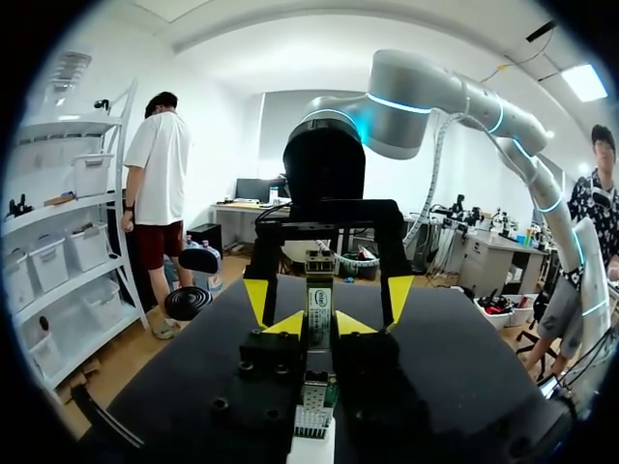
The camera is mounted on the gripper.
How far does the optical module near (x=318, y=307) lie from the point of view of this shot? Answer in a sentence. It's 0.4 feet away.
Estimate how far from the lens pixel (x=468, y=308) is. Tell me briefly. 1.4 feet from the camera.
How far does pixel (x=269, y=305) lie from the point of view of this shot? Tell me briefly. Somewhere near 0.5 feet.
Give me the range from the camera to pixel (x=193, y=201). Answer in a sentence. Its depth is about 7.1 feet.
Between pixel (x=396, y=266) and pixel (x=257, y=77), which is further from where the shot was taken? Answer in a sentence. The more distant is pixel (x=257, y=77).
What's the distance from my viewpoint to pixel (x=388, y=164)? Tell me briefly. 8.8 feet, roughly.
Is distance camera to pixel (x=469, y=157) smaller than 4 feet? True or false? false
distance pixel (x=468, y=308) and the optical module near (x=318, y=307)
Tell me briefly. Around 1.7 feet.
